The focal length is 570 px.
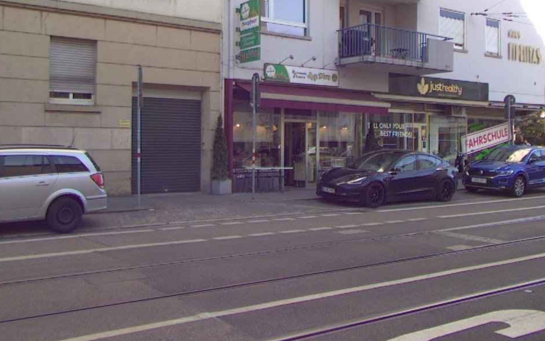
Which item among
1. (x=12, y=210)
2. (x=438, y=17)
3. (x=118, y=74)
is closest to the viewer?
(x=12, y=210)

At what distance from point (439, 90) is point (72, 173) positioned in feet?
52.9

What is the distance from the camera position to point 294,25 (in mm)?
18548

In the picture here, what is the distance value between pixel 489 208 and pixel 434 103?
38.0 feet

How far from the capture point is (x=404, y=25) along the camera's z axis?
21745 mm

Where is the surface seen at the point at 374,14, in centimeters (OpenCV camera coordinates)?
(400, -592, 2226)

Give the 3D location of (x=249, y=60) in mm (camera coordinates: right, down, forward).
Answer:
(-728, -3222, 17066)

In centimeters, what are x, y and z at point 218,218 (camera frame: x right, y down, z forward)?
(-112, 93, 1161)

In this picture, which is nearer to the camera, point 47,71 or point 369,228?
point 369,228

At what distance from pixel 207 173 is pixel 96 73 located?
419 cm

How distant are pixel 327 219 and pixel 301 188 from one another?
5837 mm

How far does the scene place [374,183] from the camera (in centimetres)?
1508

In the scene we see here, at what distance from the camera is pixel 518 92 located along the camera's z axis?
84.2 feet

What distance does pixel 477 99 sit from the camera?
940 inches

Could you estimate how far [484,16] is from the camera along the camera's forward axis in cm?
2407

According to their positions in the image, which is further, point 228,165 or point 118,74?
point 228,165

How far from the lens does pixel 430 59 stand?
19746 millimetres

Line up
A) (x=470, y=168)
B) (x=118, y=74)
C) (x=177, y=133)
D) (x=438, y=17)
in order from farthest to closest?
(x=438, y=17) > (x=470, y=168) > (x=177, y=133) > (x=118, y=74)

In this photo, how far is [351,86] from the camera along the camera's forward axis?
19723 millimetres

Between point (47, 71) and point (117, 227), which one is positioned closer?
point (117, 227)

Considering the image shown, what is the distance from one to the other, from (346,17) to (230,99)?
6147mm

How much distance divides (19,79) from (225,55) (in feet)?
19.3

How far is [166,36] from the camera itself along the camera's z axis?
50.4 ft
